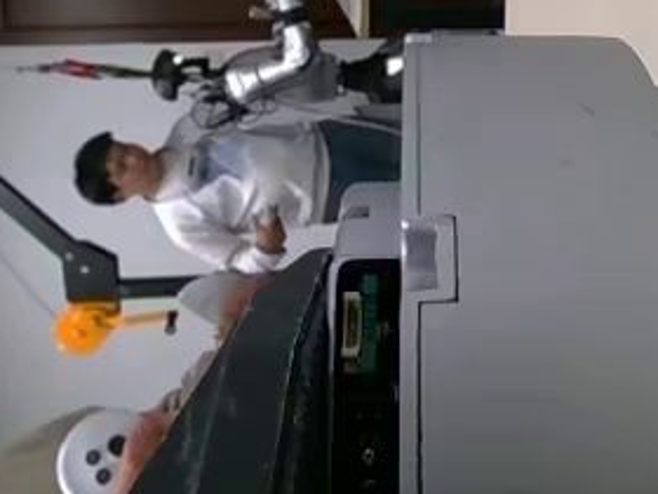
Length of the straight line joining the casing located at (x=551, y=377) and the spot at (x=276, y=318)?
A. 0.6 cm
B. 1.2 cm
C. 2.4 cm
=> C
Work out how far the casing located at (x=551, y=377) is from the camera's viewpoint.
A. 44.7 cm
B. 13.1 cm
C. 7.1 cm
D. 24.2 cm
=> C
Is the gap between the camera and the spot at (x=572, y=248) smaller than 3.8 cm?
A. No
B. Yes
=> A
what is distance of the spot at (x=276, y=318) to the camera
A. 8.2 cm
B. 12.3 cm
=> A
